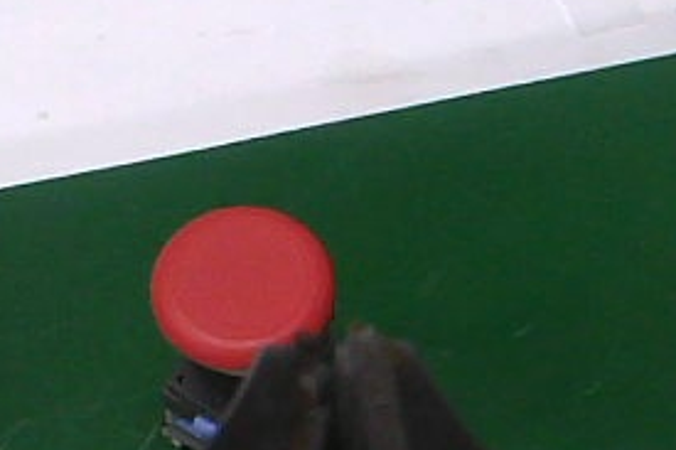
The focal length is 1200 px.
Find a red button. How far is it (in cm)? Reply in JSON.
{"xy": [244, 276], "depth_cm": 25.2}
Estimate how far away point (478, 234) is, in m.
0.340
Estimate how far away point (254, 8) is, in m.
0.478
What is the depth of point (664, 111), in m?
0.365
